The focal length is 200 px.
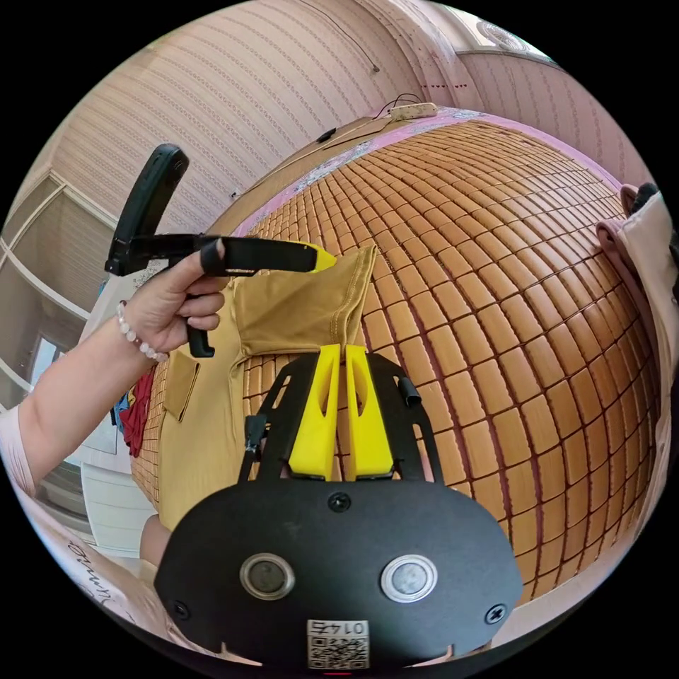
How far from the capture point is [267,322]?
0.797ft

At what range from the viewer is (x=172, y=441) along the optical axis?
1.008ft

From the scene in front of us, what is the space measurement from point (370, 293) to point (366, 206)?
0.547 ft

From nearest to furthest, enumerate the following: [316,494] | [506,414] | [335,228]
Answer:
1. [316,494]
2. [506,414]
3. [335,228]

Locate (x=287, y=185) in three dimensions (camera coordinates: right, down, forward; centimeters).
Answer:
(-18.1, -54.9, 53.7)

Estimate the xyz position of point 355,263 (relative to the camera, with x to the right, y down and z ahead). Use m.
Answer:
(0.016, -0.089, 0.203)

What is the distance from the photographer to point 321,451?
62 millimetres

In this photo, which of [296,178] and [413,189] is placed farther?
[296,178]

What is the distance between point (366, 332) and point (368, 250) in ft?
0.312

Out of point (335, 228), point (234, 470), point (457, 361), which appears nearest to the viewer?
point (457, 361)

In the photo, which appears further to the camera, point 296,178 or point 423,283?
point 296,178

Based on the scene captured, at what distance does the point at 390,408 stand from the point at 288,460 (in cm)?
4.3

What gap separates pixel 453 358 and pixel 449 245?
112 mm

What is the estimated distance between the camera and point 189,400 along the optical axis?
31.4 cm

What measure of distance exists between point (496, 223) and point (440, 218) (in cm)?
6.1

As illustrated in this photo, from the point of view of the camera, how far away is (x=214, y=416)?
0.823 ft

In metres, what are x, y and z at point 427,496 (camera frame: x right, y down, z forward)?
(0.024, 0.042, 0.043)

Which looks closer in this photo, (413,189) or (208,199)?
(413,189)

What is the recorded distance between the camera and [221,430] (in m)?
0.232

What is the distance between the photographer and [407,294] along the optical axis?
0.167 meters

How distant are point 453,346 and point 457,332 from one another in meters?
0.011

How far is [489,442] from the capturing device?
0.313 feet

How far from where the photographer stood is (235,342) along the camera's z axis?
0.924 ft
